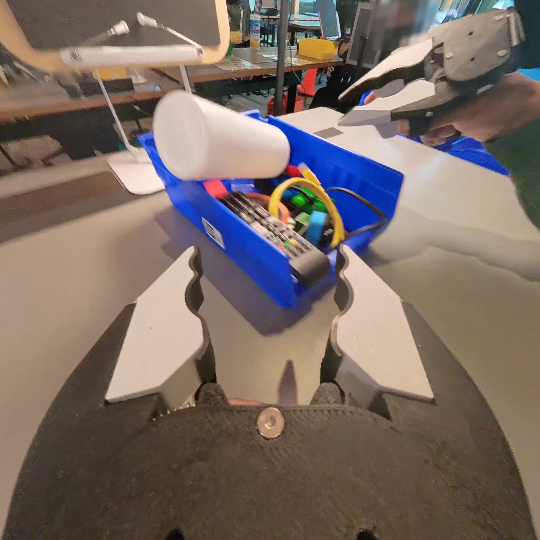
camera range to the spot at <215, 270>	29.9 cm
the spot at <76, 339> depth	23.2 cm
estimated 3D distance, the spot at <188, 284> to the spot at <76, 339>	22.1 cm
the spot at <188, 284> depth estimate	9.8 cm
